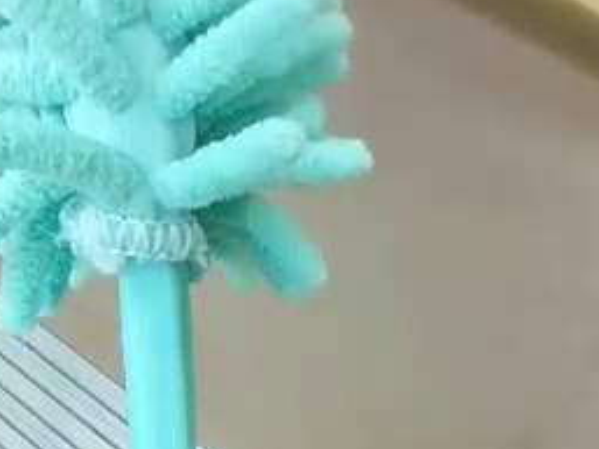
Between the point at (402, 138) and the point at (150, 147), the one that lies farther from the camera is the point at (402, 138).
Of the point at (555, 419) and the point at (50, 8), nearest the camera position is the point at (50, 8).
The point at (476, 282) lies at roughly 64.2cm from the camera.
From the point at (50, 8) to the point at (402, 138) it is 57.7cm.
The distance from the point at (555, 419) to the point at (476, 282) is 12.2cm.
